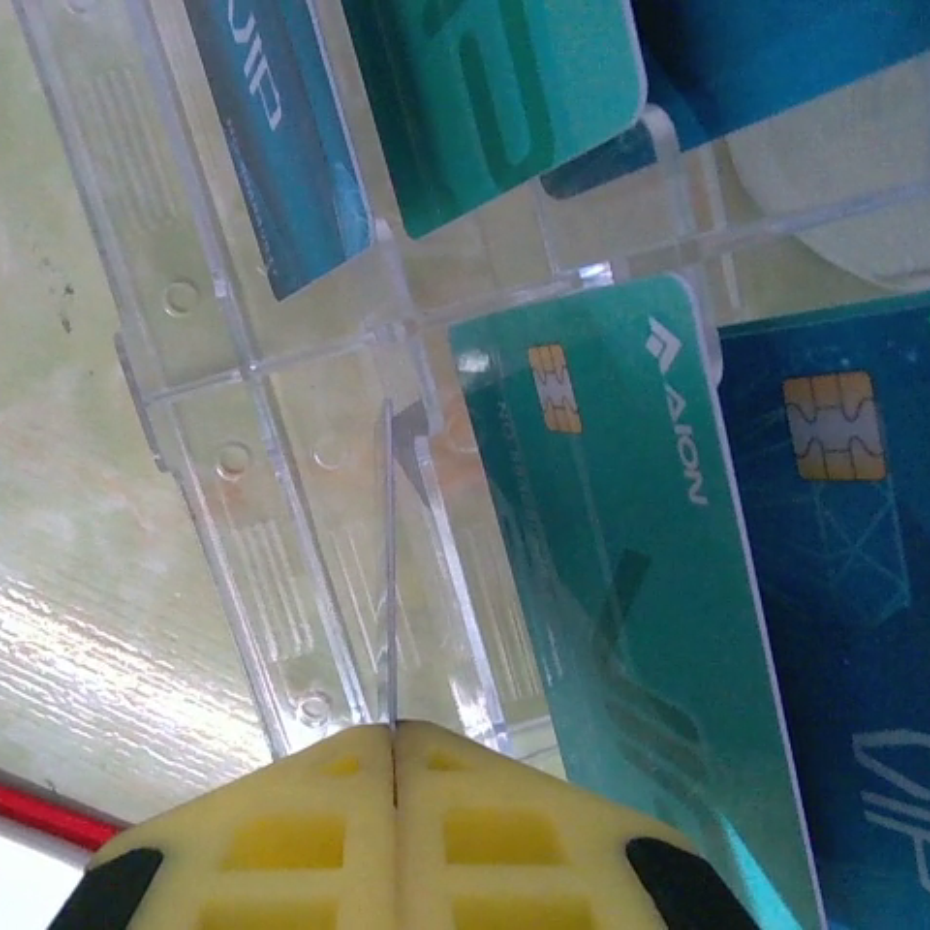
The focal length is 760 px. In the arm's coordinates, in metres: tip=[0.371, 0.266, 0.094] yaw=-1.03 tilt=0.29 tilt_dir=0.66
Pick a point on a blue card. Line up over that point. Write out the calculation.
Blue card: at (859, 407)
Spot straight below the gripper: (402, 574)
Gap right in the image ≈ 0.046 m
Gap up in the image ≈ 0.044 m
Image right, in the arm's axes = (cos(yaw), sin(yaw)) = (cos(-1.03), sin(-1.03)) = (0.515, -0.857)
Image up, in the arm's axes = (-sin(yaw), cos(yaw)) = (0.857, 0.515)
Move = gap right * image right + gap up * image up = 0.046 * (0.515, -0.857) + 0.044 * (0.857, 0.515) = (0.061, -0.017) m
New position = tip + move = (0.371, 0.266) + (0.061, -0.017) = (0.432, 0.249) m
Length of the move = sqrt(0.061^2 + (-0.017)^2) = 0.063 m
Already lined up (within 0.02 m)? 0.063 >= 0.02, so no
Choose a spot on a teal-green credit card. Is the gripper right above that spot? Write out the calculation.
Teal-green credit card: at (493, 92)
Spot straight below the gripper: (402, 574)
Gap right in the image ≈ 0.012 m
Gap up in the image ≈ 0.078 m
Image right, in the arm's axes = (cos(yaw), sin(yaw)) = (cos(-1.03), sin(-1.03)) = (0.515, -0.857)
Image up, in the arm's axes = (-sin(yaw), cos(yaw)) = (0.857, 0.515)
Move = gap right * image right + gap up * image up = 0.012 * (0.515, -0.857) + 0.078 * (0.857, 0.515) = (0.073, 0.030) m
New position = tip + move = (0.371, 0.266) + (0.073, 0.030) = (0.444, 0.296) m
Length of the move = sqrt(0.073^2 + 0.030^2) = 0.079 m
Lined up (within 0.02 m)? 0.079 >= 0.02, so no
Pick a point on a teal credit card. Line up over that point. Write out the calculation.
Teal credit card: at (591, 402)
Spot straight below the gripper: (402, 574)
Gap right in the image ≈ 0.023 m
Gap up in the image ≈ 0.044 m
Image right, in the arm's axes = (cos(yaw), sin(yaw)) = (cos(-1.03), sin(-1.03)) = (0.515, -0.857)
Image up, in the arm's axes = (-sin(yaw), cos(yaw)) = (0.857, 0.515)
Move = gap right * image right + gap up * image up = 0.023 * (0.515, -0.857) + 0.044 * (0.857, 0.515) = (0.050, 0.003) m
New position = tip + move = (0.371, 0.266) + (0.050, 0.003) = (0.421, 0.269) m
Length of the move = sqrt(0.050^2 + 0.003^2) = 0.050 m
Already lined up (within 0.02 m)? 0.050 >= 0.02, so no
